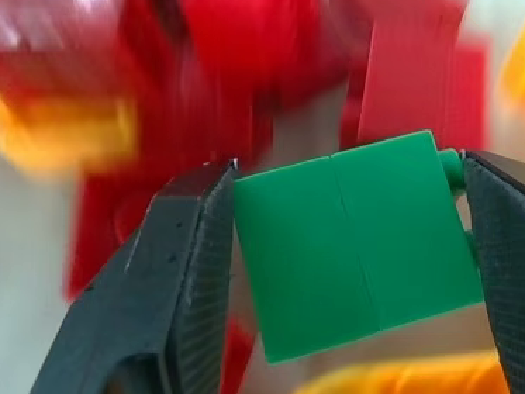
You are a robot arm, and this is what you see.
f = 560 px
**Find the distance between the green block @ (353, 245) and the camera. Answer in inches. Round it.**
Approximately 4 inches.

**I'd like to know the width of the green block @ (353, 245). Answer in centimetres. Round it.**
Approximately 4 centimetres.

